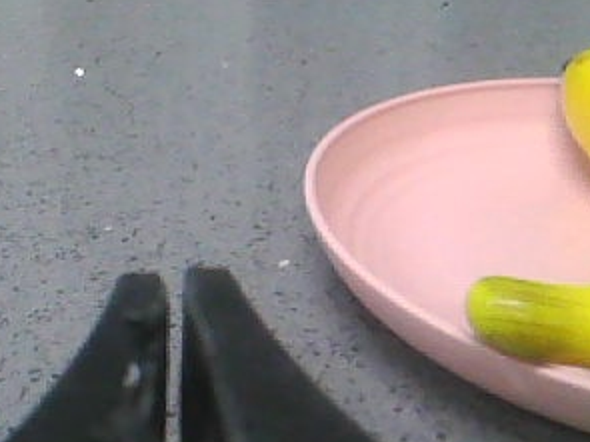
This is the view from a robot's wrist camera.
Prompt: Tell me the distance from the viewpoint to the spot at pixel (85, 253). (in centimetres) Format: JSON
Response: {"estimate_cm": 32.0}

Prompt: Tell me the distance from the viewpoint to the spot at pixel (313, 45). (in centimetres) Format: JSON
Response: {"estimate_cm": 52.9}

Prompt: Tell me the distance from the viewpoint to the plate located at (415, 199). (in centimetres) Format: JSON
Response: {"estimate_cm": 35.0}

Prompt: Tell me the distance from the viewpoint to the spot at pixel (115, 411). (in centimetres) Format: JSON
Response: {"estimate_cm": 8.0}

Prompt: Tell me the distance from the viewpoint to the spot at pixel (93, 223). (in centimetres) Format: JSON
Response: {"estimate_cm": 33.9}

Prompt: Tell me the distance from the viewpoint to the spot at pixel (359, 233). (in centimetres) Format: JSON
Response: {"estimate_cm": 32.1}

